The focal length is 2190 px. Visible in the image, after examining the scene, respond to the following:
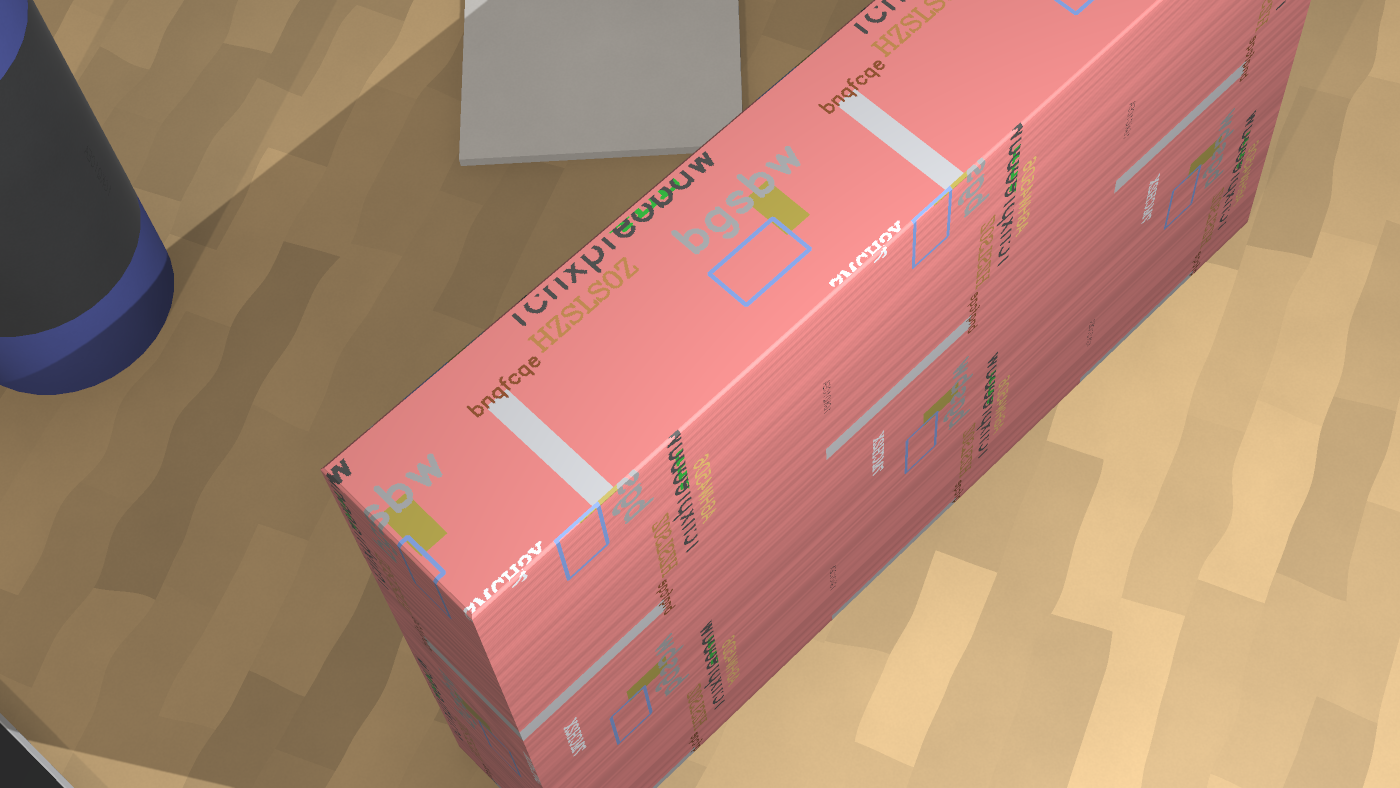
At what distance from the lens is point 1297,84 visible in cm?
76.5

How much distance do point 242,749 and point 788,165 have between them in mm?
274

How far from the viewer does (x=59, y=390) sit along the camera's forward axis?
2.419ft

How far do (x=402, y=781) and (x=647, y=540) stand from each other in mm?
182

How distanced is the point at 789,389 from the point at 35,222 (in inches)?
10.35

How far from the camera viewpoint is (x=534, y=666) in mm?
524

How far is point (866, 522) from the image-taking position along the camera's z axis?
2.110ft

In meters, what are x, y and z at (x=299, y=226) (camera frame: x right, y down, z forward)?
(-0.140, -0.058, 0.765)

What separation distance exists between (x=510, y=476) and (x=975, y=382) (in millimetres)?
186

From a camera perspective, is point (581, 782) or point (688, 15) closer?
point (581, 782)

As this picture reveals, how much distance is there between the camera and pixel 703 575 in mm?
570

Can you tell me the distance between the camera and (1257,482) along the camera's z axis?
2.279 feet

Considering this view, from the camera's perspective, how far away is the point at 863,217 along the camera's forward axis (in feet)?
1.709

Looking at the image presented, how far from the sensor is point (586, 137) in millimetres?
769

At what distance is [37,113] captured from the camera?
25.06 inches

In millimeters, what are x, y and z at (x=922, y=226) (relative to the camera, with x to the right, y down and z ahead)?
(53, -40, 525)

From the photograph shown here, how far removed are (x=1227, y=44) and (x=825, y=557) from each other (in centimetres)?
18.3

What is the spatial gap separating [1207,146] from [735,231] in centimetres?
19.6

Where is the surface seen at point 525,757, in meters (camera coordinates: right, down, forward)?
(-0.045, 0.095, 0.569)

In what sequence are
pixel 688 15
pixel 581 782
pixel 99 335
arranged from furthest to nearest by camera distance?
pixel 688 15
pixel 99 335
pixel 581 782

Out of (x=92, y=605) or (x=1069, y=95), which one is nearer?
(x=1069, y=95)

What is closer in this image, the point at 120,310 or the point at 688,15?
the point at 120,310

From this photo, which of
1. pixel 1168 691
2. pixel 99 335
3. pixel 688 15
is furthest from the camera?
pixel 688 15
